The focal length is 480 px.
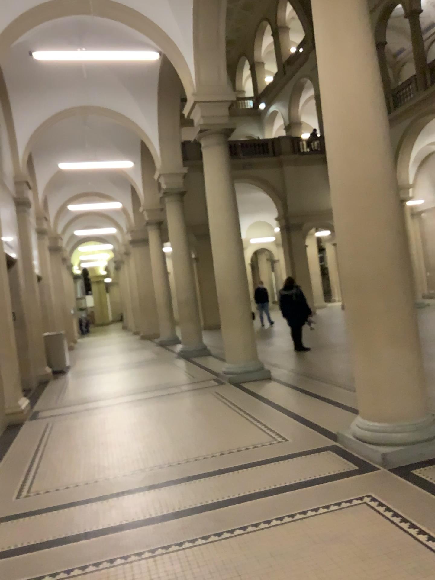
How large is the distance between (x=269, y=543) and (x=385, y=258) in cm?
228

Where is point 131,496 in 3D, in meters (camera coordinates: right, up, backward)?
(-0.63, -1.59, -3.61)

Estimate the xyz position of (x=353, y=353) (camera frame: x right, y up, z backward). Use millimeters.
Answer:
(1121, -571, -3963)

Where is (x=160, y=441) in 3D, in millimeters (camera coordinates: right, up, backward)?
(-559, -1588, -4863)

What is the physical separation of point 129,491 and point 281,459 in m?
1.24

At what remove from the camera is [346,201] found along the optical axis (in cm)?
392

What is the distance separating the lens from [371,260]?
3.89 meters

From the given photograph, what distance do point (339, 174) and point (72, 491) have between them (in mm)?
3327

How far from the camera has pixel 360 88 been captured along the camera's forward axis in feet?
12.8

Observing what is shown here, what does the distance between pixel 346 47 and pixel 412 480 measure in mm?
3328

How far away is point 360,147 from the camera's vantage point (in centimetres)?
387

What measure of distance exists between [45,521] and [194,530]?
1123 millimetres

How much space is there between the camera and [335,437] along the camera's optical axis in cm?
437

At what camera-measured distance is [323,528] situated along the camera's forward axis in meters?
2.83

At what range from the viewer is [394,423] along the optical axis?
151 inches

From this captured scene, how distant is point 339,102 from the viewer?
3.93 meters

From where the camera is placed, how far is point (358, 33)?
3.95m

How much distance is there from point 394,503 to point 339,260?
1.81 metres
